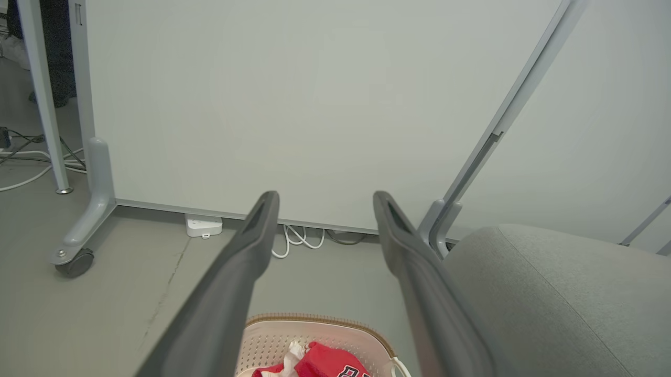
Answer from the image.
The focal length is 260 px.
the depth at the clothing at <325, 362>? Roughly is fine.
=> 438 millimeters.
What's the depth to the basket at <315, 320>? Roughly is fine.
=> 456 millimeters.
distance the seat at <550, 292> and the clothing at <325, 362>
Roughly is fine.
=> 413 millimeters.
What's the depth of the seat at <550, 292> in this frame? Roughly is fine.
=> 437 millimeters.
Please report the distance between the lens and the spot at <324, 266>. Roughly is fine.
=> 772 millimeters.
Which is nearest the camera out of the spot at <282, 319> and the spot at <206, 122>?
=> The spot at <282, 319>.
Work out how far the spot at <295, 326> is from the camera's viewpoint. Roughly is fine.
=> 454 millimeters.
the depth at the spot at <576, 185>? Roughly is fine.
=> 934 millimeters.
